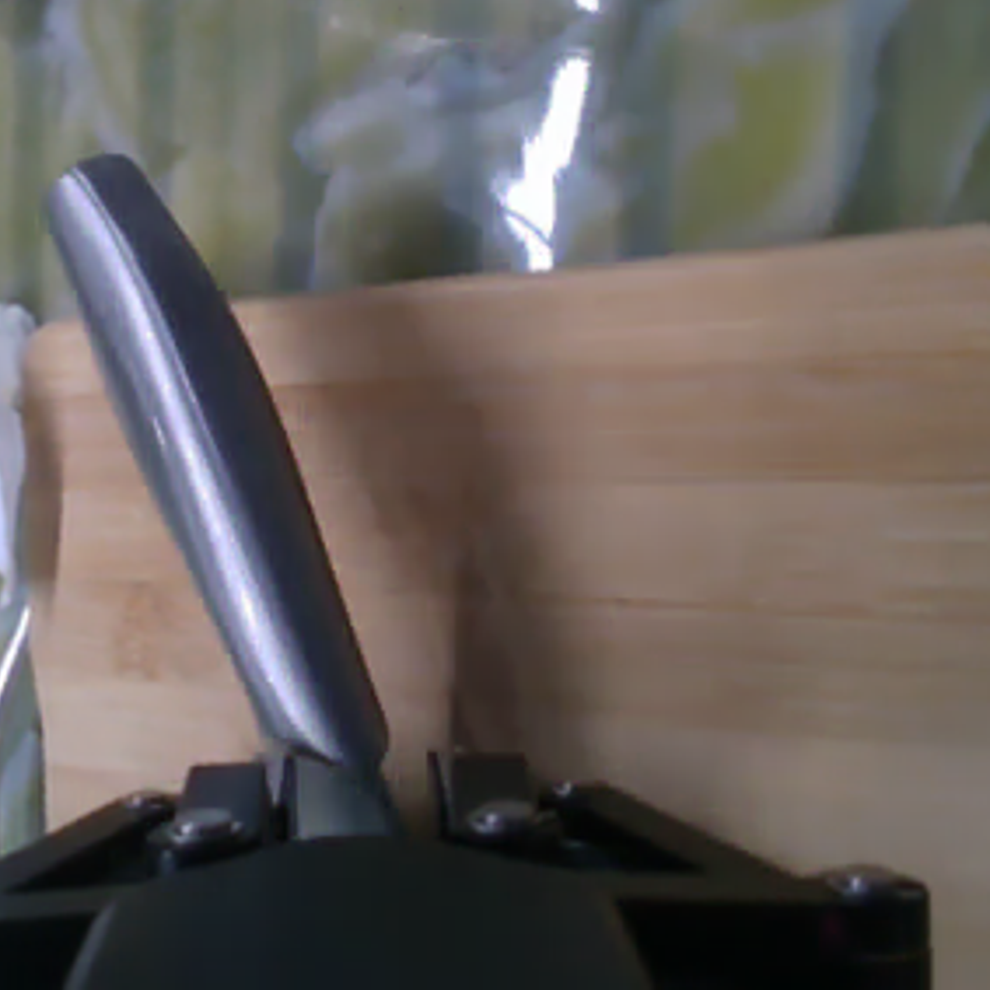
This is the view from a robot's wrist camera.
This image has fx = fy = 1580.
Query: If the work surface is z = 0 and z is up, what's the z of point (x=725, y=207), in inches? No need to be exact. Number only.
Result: 0
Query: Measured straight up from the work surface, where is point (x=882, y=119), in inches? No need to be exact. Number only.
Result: 0
